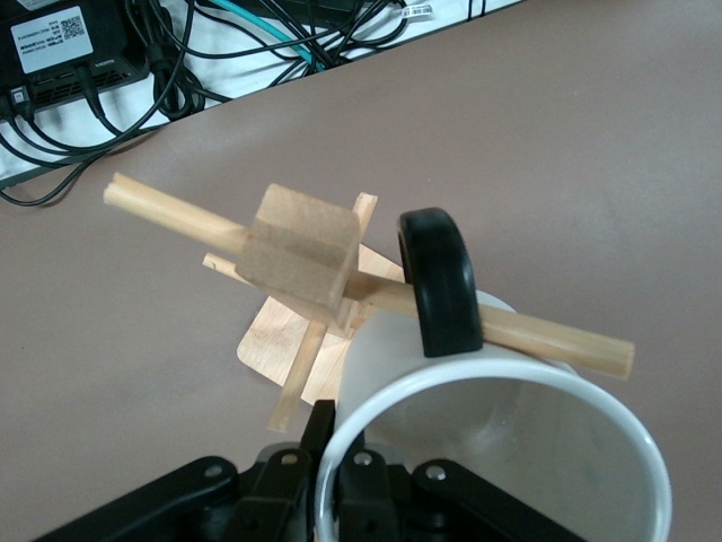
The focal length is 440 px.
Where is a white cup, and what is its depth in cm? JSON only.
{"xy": [520, 420], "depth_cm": 19.2}
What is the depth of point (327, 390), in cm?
43.4
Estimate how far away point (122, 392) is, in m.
0.45
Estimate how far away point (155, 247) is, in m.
0.46
